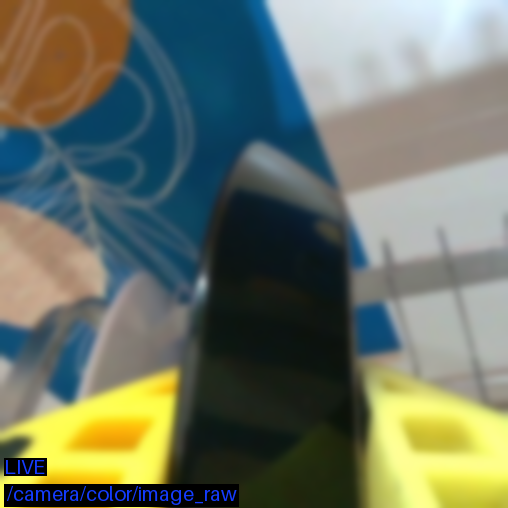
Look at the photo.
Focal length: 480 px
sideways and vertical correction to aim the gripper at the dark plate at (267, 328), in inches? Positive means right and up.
(-0.1, 0.9)
